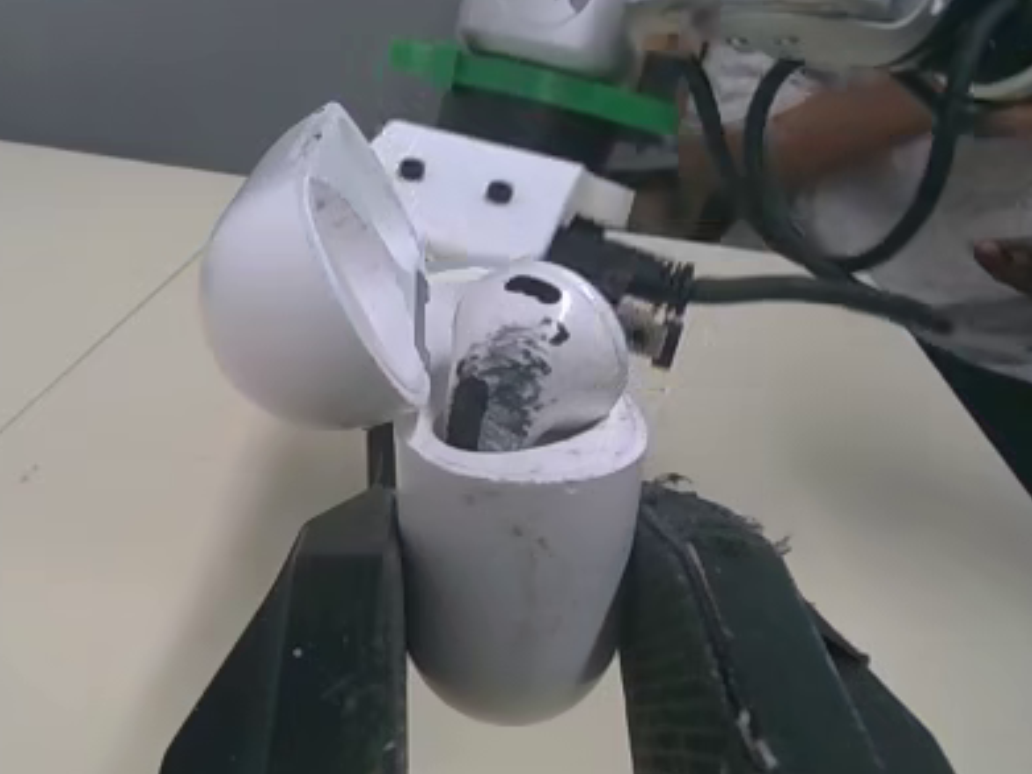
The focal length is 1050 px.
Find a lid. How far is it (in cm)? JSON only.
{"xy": [310, 260], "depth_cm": 8.4}
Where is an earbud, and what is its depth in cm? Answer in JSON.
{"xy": [539, 371], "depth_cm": 7.9}
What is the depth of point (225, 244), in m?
0.088
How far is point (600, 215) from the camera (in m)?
0.244
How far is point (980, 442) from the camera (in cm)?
44.3
